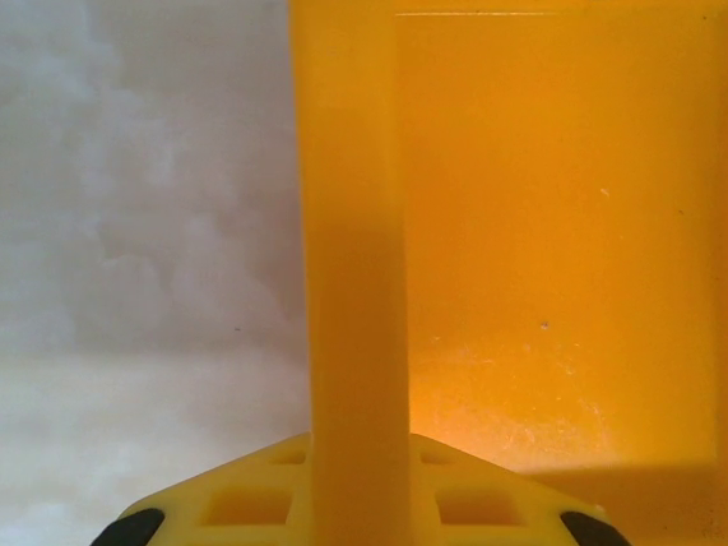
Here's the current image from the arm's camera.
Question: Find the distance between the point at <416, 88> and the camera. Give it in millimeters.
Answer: Roughly 133 mm.

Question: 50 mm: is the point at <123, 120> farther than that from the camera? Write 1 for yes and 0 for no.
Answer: 1

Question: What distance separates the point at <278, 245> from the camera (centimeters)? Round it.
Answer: 13 cm, roughly.

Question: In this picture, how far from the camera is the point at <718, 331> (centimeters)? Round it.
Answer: Approximately 14 cm.

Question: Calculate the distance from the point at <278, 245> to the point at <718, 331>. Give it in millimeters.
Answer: About 128 mm apart.

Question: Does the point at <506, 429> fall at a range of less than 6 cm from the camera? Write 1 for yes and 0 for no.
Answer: 0

